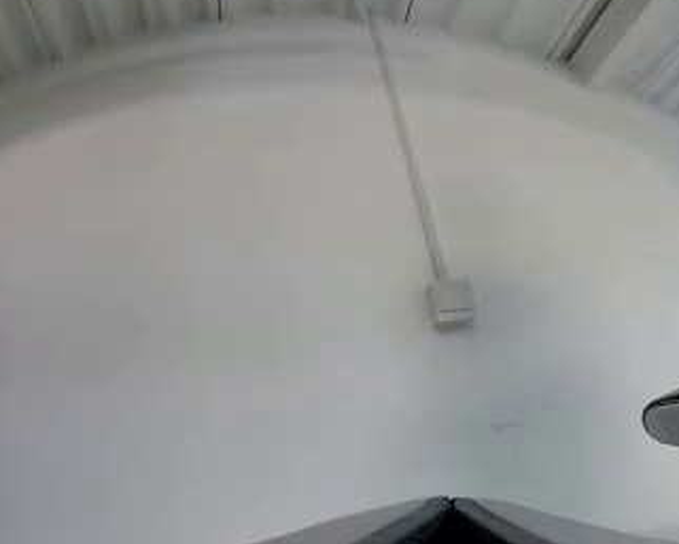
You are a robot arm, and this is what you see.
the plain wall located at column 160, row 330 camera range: 58.9 cm.
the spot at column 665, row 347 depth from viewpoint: 56.7 cm.
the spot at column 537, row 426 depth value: 49.0 cm.
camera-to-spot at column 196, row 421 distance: 51.6 cm.
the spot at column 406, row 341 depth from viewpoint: 57.8 cm.
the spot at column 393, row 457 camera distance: 48.0 cm.
